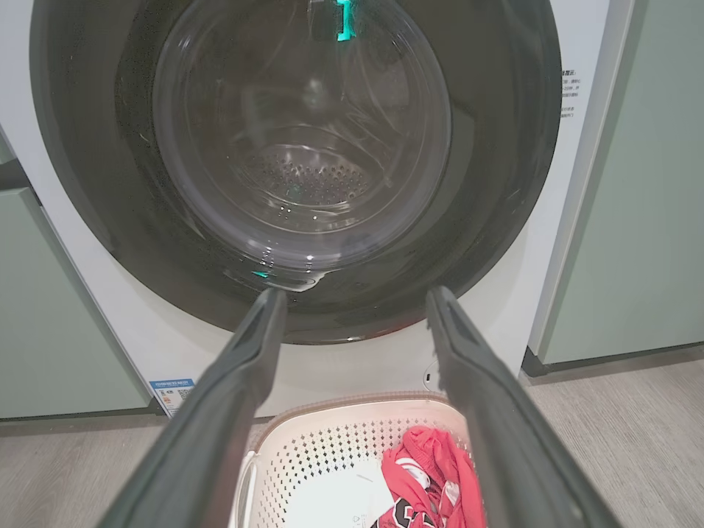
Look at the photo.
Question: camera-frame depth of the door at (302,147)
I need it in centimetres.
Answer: 41.1

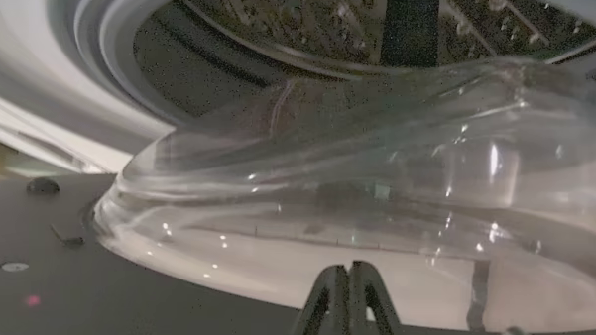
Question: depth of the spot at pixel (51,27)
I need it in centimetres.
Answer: 24.9

